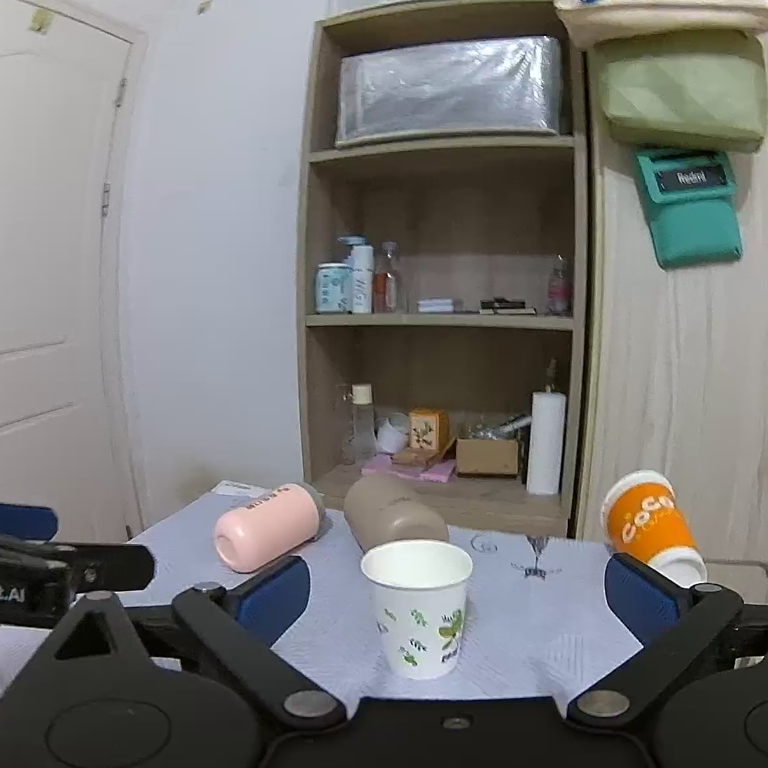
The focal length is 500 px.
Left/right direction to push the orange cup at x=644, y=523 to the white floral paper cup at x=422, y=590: left.
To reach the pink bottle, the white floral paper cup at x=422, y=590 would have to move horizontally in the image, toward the left.
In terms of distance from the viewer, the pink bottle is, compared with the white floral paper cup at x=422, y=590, farther.
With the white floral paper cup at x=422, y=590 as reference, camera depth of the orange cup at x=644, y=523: farther.
